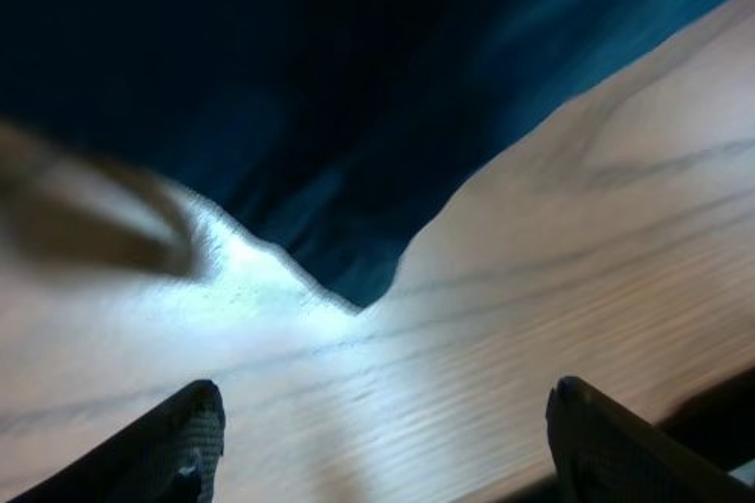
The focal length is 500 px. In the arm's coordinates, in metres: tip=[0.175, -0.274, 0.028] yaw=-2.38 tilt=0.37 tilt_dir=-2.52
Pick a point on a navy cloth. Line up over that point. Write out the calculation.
Navy cloth: at (313, 81)
Where the gripper would land: (326, 287)
Gap right in the picture ≈ 0.000 m
Gap up in the picture ≈ 0.052 m
Picture right, in the arm's axes = (cos(yaw), sin(yaw)) = (cos(-2.38), sin(-2.38)) = (-0.724, -0.690)
Picture up, in the arm's axes = (-sin(yaw), cos(yaw)) = (0.690, -0.724)
Move = gap right * picture right + gap up * picture up = 0.000 * (-0.724, -0.690) + 0.052 * (0.690, -0.724) = (0.036, -0.038) m
Goal = tip + move = (0.175, -0.274) + (0.036, -0.038) = (0.211, -0.312) m
Length of the move = sqrt(0.036^2 + (-0.038)^2) = 0.052 m
Already lined up (within 0.02 m)? 0.052 >= 0.02, so no
